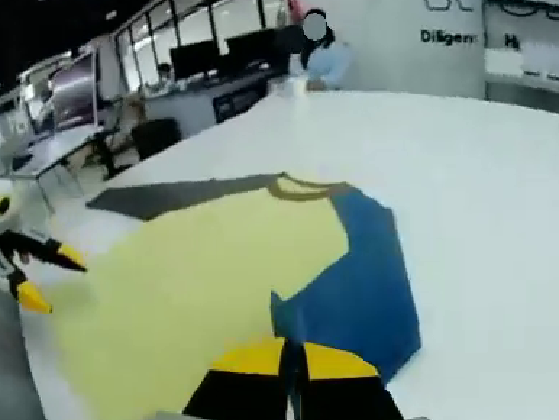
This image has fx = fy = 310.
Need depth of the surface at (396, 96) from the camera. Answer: 96.4 centimetres
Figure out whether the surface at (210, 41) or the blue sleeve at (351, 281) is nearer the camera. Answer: the blue sleeve at (351, 281)
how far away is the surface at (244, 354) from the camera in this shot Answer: 9.6 centimetres
